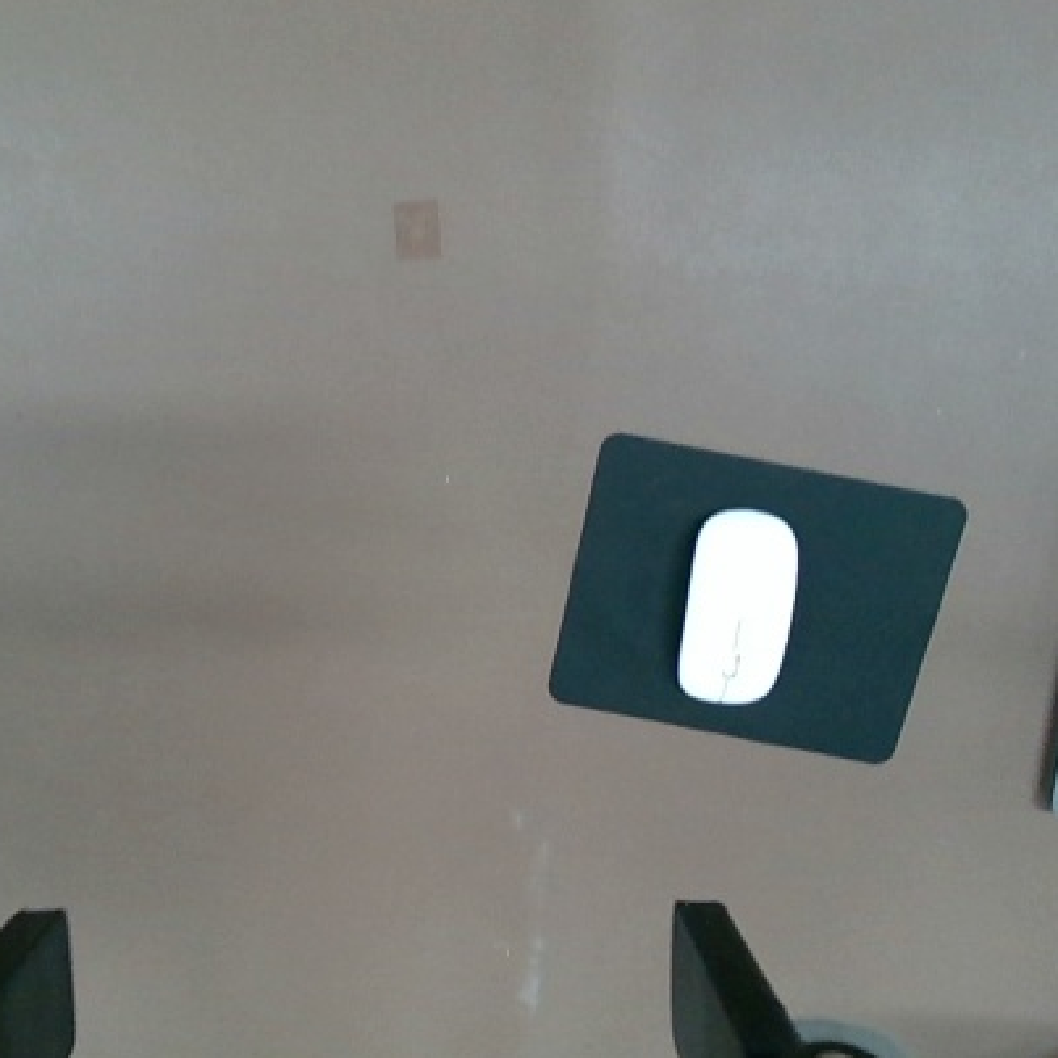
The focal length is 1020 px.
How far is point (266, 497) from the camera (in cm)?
58.7
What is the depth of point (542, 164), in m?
0.537
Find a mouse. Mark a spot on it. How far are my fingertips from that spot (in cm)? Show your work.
Where the fingertips would meet: pixel (377, 923), depth: about 16.4 cm
Mouse: pixel (744, 565), depth: about 56.7 cm
Ahead = object depth - fingertip depth = 56.7 - 16.4 = 40.3 cm
Right of the fingertips: about 17.9 cm
Down from the fingertips: about -4.7 cm
Distance = sqrt(ahead^2 + right^2 + down^2) = sqrt(40.3^2 + 17.9^2 + (-4.7)^2) = 44.3 cm
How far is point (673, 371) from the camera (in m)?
0.556
